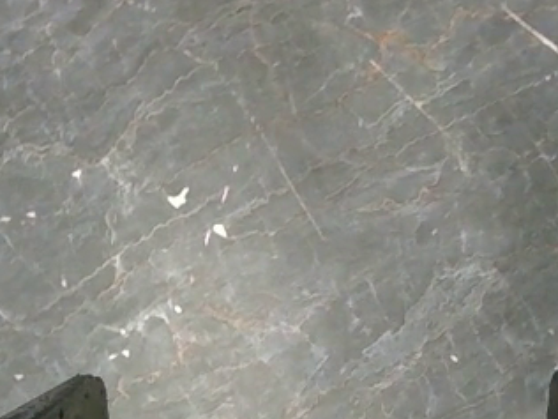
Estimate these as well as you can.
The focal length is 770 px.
[request] Is the camera more than 30in away from point (445, 101)?
[reply] Nope
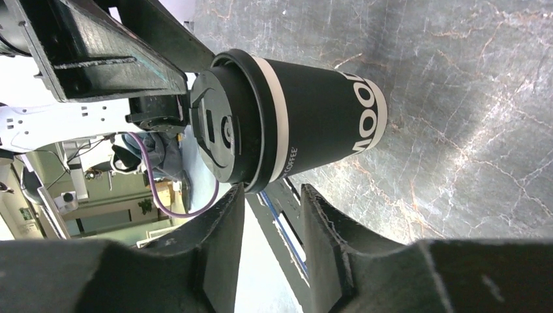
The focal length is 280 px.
[request] Is the camera more than 8in away from point (263, 160)?
[reply] Nope
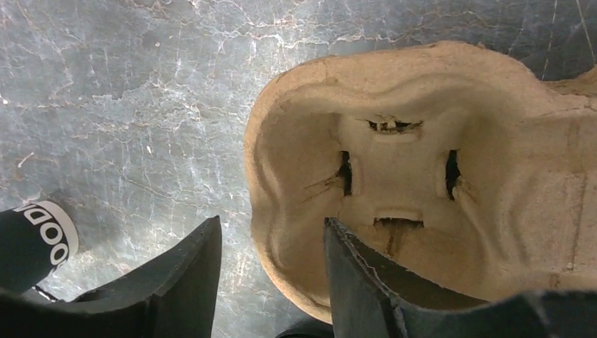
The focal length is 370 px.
[request] Is the camera more than 5.3in away from point (365, 321)?
[reply] Nope
